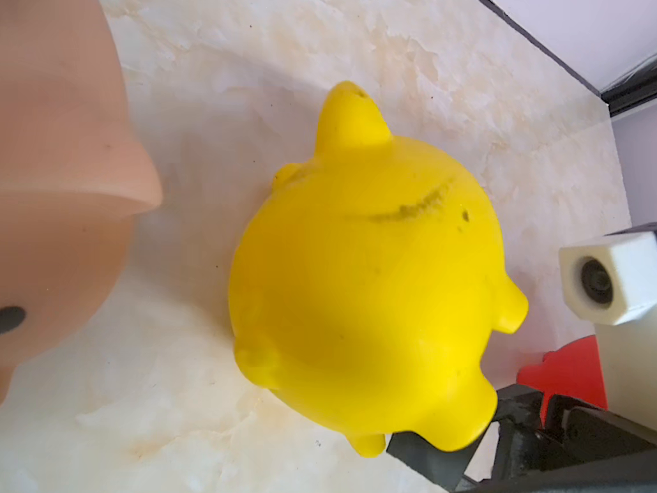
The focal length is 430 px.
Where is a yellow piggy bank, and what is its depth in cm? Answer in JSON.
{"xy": [374, 294], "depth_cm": 12.5}
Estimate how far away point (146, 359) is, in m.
0.17
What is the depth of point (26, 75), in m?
0.07
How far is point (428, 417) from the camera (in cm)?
13.7
